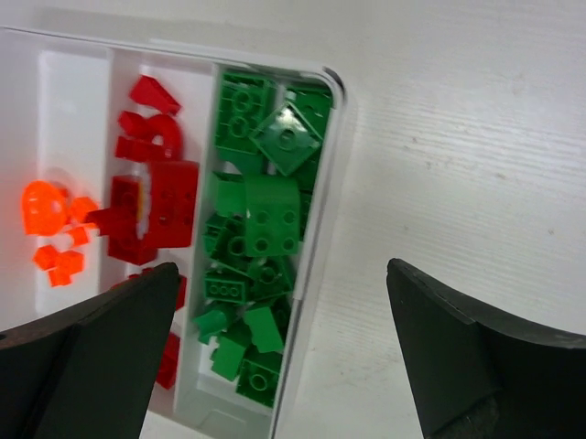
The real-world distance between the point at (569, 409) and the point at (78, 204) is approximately 33 cm.
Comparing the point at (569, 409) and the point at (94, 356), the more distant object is the point at (94, 356).
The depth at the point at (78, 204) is 30 cm.
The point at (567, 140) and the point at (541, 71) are 4 cm apart.
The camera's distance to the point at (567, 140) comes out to 21 cm.
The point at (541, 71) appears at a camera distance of 21 cm.
